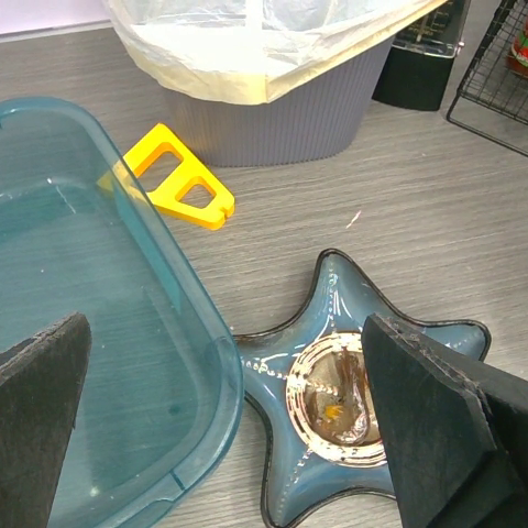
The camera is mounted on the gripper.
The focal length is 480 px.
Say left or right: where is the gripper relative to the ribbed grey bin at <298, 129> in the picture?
left
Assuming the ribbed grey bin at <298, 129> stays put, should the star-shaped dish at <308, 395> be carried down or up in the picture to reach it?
up
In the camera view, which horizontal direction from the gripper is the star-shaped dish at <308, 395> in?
right
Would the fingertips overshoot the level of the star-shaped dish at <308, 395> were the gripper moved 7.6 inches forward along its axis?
yep
